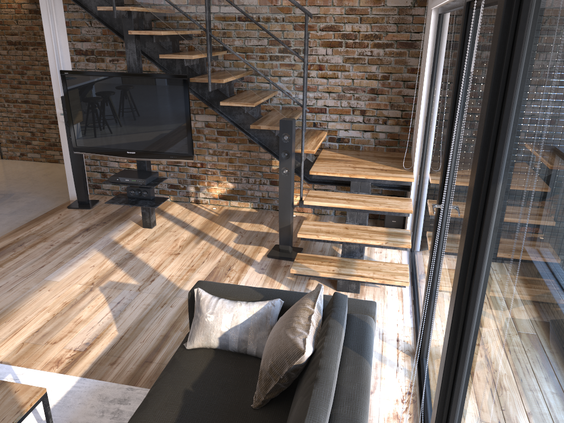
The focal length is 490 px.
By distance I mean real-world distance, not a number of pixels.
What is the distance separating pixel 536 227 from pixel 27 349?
3.03m

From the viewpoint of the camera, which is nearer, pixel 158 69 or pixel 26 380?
pixel 26 380

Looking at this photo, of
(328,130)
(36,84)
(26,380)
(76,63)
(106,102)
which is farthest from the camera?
(36,84)

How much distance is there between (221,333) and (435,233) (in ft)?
4.22

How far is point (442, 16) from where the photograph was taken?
11.8 feet

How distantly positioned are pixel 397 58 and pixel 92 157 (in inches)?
140

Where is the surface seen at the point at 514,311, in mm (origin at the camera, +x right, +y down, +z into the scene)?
(568, 226, 1192)

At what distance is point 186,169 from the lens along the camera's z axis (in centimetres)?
546

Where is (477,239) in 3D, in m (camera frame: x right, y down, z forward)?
(0.64, 0.07, 1.59)

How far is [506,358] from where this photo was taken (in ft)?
4.00

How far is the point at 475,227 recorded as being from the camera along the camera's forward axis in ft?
5.20

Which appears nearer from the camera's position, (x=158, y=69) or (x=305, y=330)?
(x=305, y=330)

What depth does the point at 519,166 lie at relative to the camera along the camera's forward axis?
4.17 ft

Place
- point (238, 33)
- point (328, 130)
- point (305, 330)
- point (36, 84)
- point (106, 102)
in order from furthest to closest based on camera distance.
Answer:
1. point (36, 84)
2. point (328, 130)
3. point (106, 102)
4. point (238, 33)
5. point (305, 330)

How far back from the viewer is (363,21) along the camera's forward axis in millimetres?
4531

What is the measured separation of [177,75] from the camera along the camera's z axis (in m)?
4.09

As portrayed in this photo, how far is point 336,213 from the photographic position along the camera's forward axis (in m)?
5.27

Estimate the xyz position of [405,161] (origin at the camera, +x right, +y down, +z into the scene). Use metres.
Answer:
(1.15, -0.54, 4.58)

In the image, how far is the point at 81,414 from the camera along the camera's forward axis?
2547 millimetres

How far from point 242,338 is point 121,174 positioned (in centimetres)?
267

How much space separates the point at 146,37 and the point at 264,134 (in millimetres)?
1413

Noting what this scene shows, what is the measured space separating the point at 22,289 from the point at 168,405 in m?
2.24

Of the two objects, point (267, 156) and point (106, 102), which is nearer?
point (106, 102)
